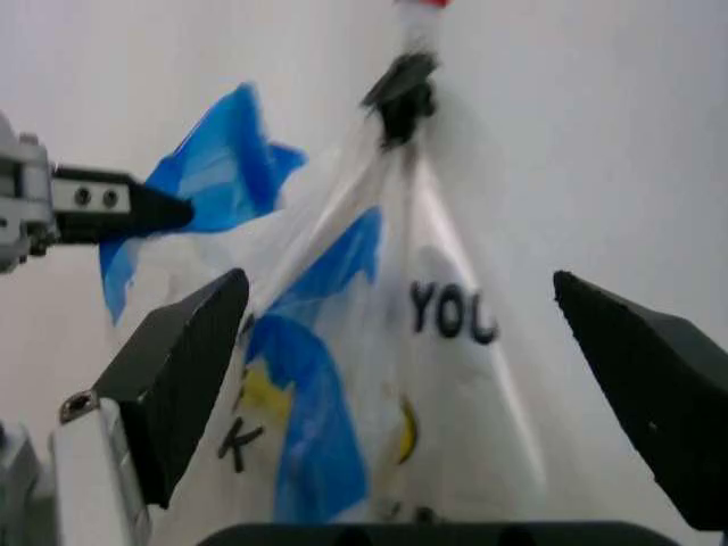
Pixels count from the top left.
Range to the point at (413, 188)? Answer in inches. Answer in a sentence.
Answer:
The range from the camera to the point at (413, 188) is 14.2 in.
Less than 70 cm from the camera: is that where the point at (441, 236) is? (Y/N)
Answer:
Y.
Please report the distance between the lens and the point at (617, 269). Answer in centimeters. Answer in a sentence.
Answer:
The point at (617, 269) sits 31.8 cm from the camera.
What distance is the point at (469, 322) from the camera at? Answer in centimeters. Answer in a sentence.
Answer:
The z-distance from the camera to the point at (469, 322) is 31.2 cm.
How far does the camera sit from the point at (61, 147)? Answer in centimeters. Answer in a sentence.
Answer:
The camera sees the point at (61, 147) at a depth of 57.2 cm.
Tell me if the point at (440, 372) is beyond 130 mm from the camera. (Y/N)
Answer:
Y.
